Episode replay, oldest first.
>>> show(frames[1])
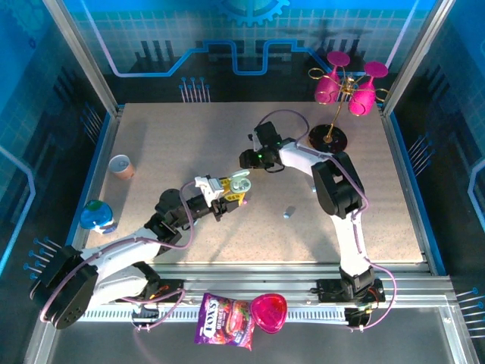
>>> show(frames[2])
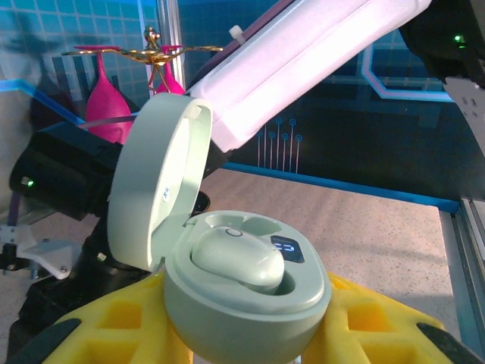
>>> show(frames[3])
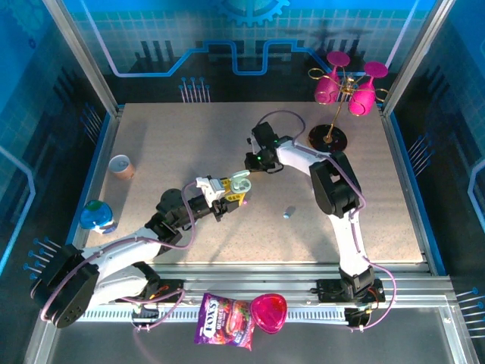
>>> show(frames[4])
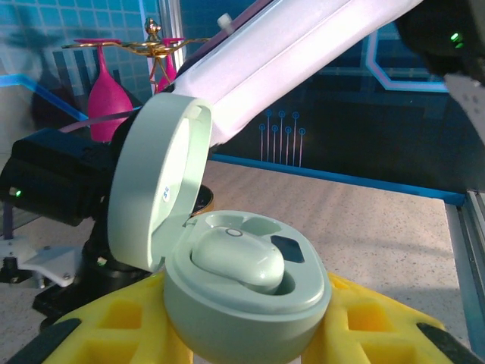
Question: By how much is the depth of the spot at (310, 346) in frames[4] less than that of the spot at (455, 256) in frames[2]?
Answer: 40.9 cm.

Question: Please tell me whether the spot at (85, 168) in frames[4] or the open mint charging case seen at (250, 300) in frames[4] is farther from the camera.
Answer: The spot at (85, 168) in frames[4].

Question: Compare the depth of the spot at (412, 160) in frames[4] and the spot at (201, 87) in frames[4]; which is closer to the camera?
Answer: The spot at (201, 87) in frames[4].

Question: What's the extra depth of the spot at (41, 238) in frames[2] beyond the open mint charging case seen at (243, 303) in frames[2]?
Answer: 47.0 cm.

